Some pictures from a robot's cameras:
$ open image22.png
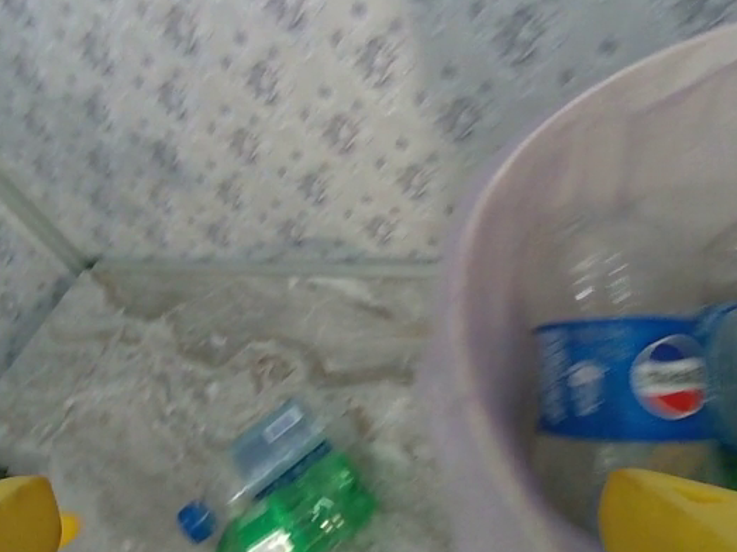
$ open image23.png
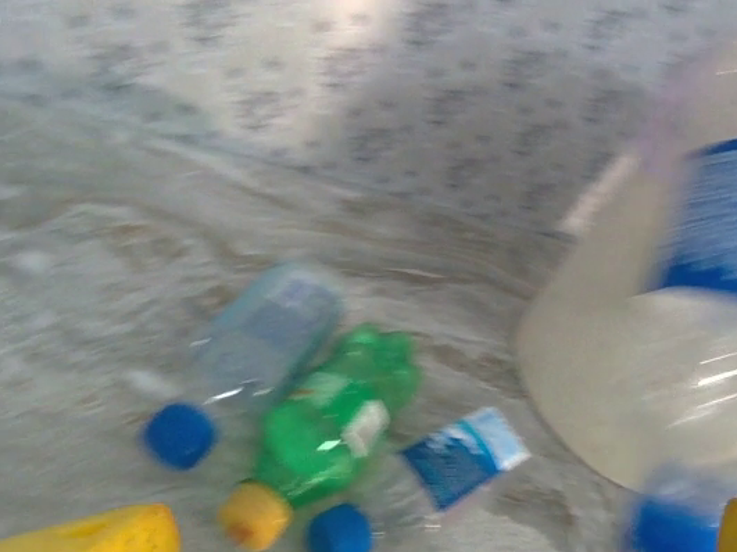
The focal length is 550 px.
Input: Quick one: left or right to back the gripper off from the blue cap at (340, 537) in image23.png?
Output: Right.
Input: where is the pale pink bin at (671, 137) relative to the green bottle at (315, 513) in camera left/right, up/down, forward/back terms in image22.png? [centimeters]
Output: Right: 16.5 centimetres, then up: 23.5 centimetres, then back: 16.0 centimetres.
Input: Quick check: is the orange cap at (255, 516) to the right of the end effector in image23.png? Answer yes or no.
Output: No.
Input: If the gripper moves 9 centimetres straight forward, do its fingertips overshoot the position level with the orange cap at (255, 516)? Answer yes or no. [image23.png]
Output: No.
